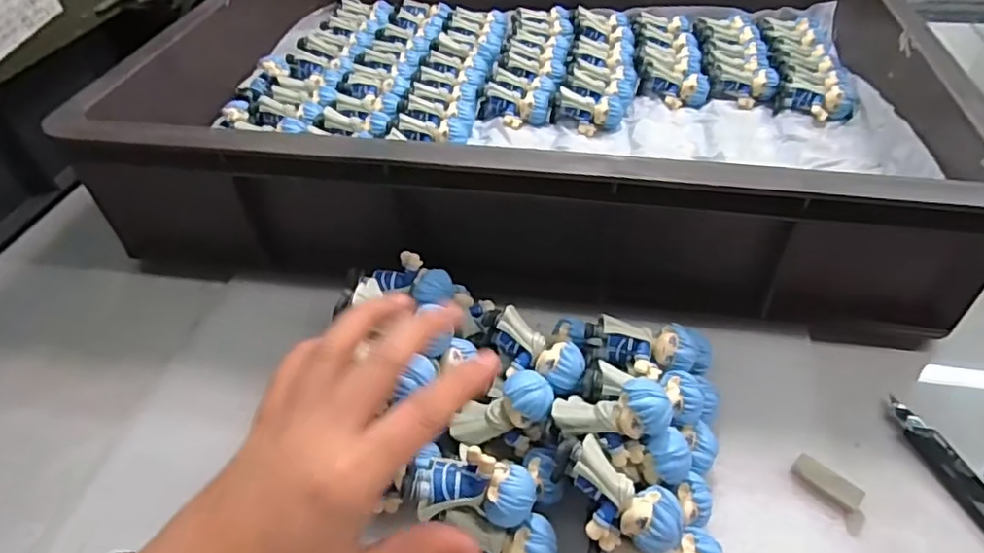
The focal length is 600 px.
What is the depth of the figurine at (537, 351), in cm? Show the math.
Edge pixels: (492, 326), (583, 380)
Actual size ≈ 5.9 cm
Apparent size = √((583 - 492)² + (380 - 326)²) = 106 px
Depth = focal length × actual size / apparent size = 600 × 5.9 / 106 = 33.4 cm
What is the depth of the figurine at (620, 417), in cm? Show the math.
Edge pixels: (559, 433), (671, 403)
Actual size ≈ 5.7 cm
Apparent size = √((671 - 559)² + (433 - 403)²) = 116 px
Depth = focal length × actual size / apparent size = 600 × 5.7 / 116 = 29.5 cm
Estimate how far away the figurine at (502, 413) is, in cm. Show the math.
Edge pixels: (456, 441), (547, 379)
Actual size ≈ 5.9 cm
Apparent size = √((547 - 456)² + (441 - 379)²) = 110 px
Depth = focal length × actual size / apparent size = 600 × 5.9 / 110 = 32.2 cm
